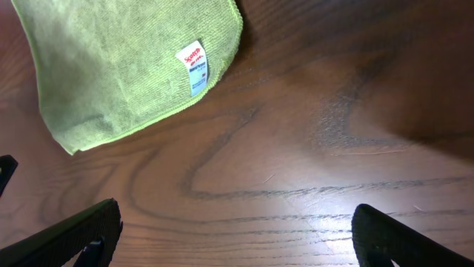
Is the small white tag at a distance of less than 300 millimetres from the tips of the gripper fingers? Reply YES or NO. YES.
Along the gripper's forward direction, how far do the fingertips have left to the lime-green cloth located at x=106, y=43? A rough figure will do. Write numbers in words. One hundred eighty-five millimetres.
Is the lime-green cloth located at the right of the gripper, in this picture? Reply YES or NO. NO.
